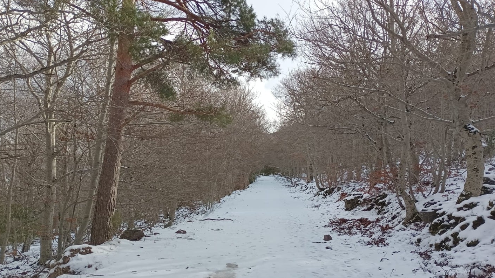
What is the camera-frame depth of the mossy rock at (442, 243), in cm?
589.5
